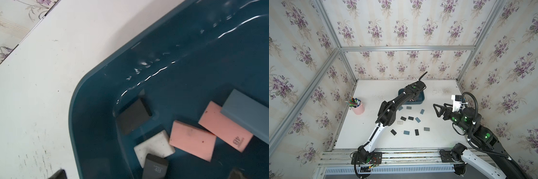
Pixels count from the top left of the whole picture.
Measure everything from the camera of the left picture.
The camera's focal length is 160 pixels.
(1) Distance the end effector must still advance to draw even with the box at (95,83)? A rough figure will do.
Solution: 0.09m.
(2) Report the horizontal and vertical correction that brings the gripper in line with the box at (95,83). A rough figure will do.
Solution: 0.06m to the left, 0.01m up.
